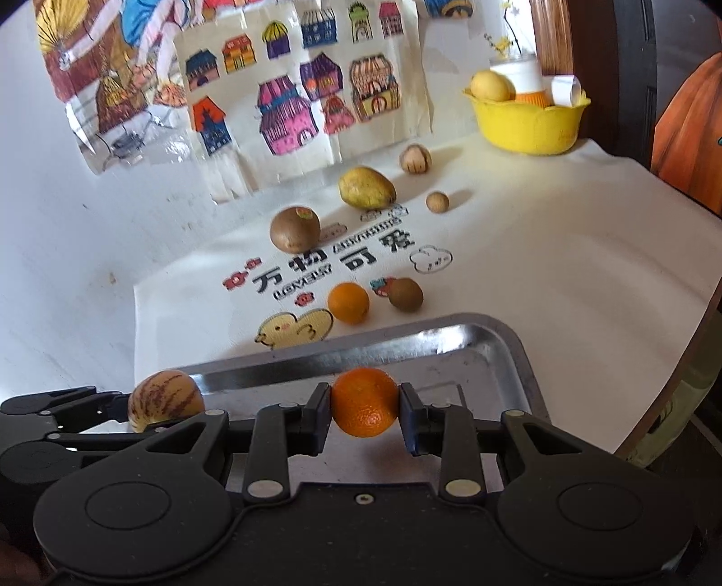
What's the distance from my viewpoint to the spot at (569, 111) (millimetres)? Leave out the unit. 353
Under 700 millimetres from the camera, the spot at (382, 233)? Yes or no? yes
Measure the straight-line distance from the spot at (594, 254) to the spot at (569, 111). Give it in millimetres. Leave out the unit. 250
